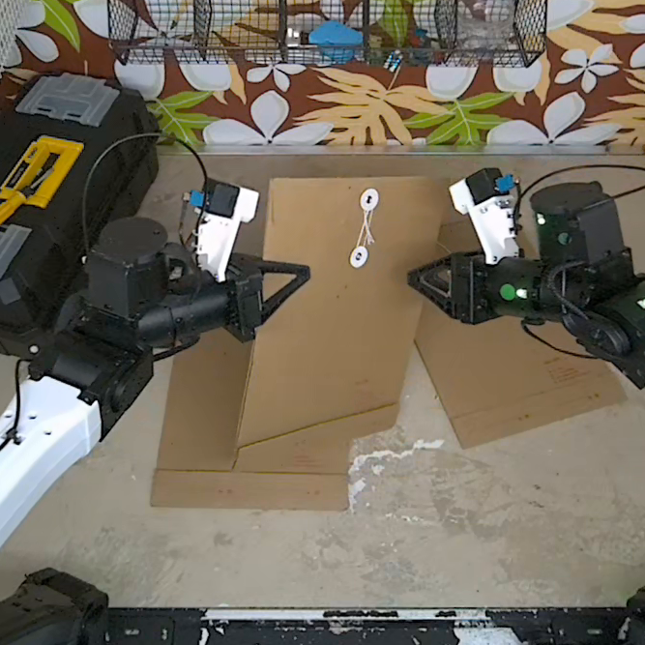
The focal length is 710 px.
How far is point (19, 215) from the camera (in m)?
0.898
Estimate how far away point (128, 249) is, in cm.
58.2
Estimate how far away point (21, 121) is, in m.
1.026
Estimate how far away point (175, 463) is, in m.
0.891
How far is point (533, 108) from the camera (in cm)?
120.3
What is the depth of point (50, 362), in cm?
56.9
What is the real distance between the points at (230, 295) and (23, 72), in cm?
68.6
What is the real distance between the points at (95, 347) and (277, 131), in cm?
71.9
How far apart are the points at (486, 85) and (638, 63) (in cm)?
23.8
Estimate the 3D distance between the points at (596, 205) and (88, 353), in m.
0.431
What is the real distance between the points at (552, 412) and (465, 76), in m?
0.537
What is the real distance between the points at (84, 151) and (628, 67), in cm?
85.2
